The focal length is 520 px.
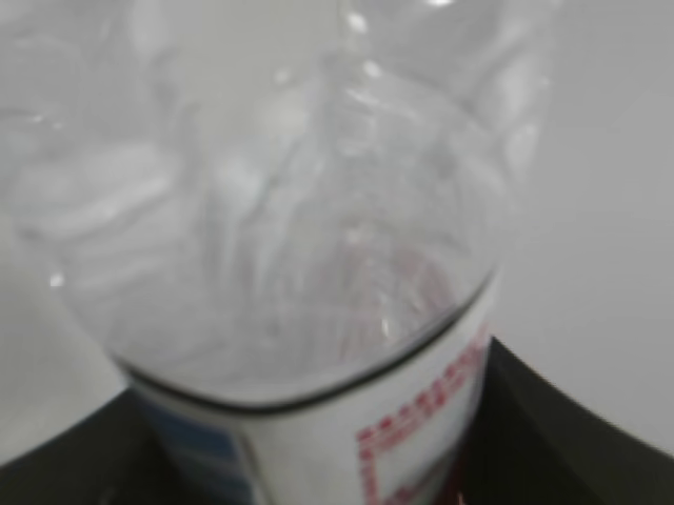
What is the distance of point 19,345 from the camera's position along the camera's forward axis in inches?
8.10

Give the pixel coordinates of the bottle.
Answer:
(283, 241)

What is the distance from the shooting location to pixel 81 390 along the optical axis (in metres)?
0.234

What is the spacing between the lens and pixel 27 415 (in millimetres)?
207

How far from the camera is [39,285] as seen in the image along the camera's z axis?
0.219m

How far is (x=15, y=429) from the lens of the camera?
0.659ft

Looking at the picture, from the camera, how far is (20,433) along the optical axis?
0.203 m
